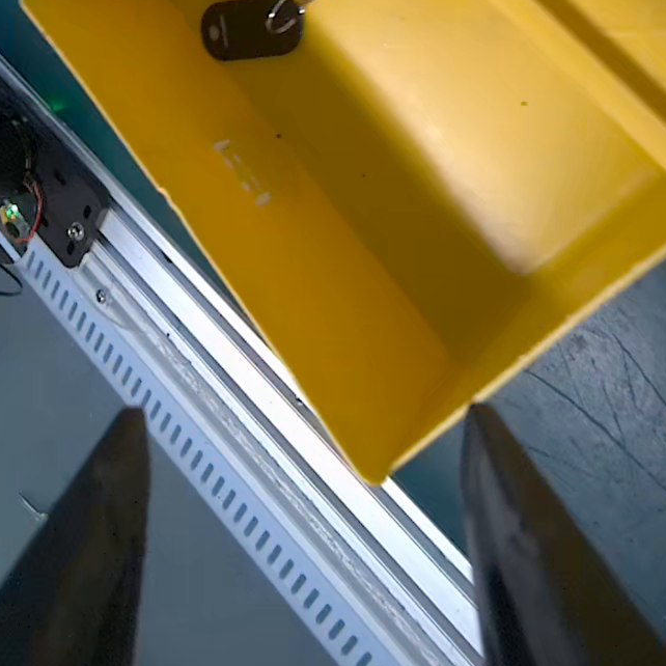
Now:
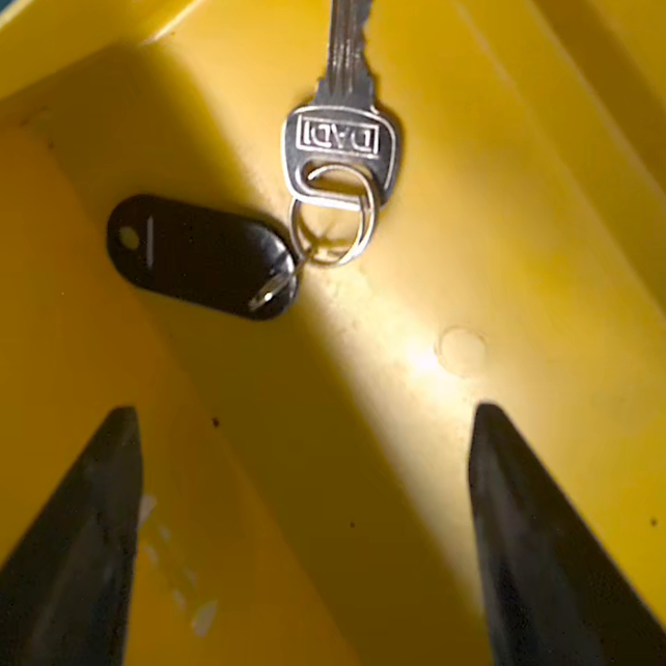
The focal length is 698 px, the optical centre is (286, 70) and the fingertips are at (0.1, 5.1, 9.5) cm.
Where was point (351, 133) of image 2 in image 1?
out of view
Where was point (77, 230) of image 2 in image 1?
[188, 39]
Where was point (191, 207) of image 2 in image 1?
[241, 0]
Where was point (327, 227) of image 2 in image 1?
out of view
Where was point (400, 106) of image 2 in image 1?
out of view
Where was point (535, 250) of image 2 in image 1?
out of view
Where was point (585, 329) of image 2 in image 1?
out of view
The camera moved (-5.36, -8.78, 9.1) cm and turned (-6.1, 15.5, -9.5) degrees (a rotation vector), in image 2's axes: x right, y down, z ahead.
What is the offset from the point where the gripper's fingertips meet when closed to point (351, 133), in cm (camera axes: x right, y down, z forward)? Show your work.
Match in image 1: out of view, so can't triangulate
Depth ≈ 14.5 cm
Right of the camera = (x − centre x) × depth ÷ focal length = (351 − 286) × 14.5 ÷ 698 = 1.4 cm
Down from the camera = (y − centre y) × depth ÷ focal length = (133 − 70) × 14.5 ÷ 698 = 1.3 cm
From the fingertips = (right, down, depth) − fingertips = (1.4, 1.3, 14.5) − (0.1, 5.1, 9.5) = (1.3, -3.8, 5.0) cm
Between the fingers? no
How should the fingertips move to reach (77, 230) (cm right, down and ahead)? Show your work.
Match in image 1: (188, 39)
Lens distortion: small
With the camera's turn undone = (188, 39) rotated by (6.1, -15.5, 9.5) degrees = (-5, -76)
Shift in y = -76 − 230 = -306 px
Pixels from centre = -76 − 70 = -146 px
Depth = (focal length × move down − pixels from centre × move ahead) ÷ shift = (698 × (-8.78) − (-146) × 9.1) ÷ (-306) = (-6128.44 − (-1328.6)) ÷ (-306) = -4799.84 ÷ (-306) = 15.7 cm
Right of the camera ≈ -4.7 cm
Down from the camera ≈ 3.4 cm
From the fingertips = (right, down, depth) − fingertips = (-4.7, 3.4, 15.7) − (0.1, 5.1, 9.5) = (-4.8, -1.7, 6.2) cm
Between the fingers? no
